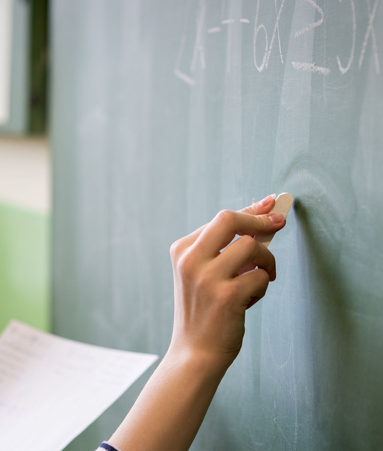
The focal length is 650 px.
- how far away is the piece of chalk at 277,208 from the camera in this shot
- Around 59.1 cm.
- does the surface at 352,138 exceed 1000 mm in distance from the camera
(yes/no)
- No.
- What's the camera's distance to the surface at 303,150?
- Around 58.7 cm.
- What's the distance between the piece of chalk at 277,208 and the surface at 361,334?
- Around 13.3 cm.
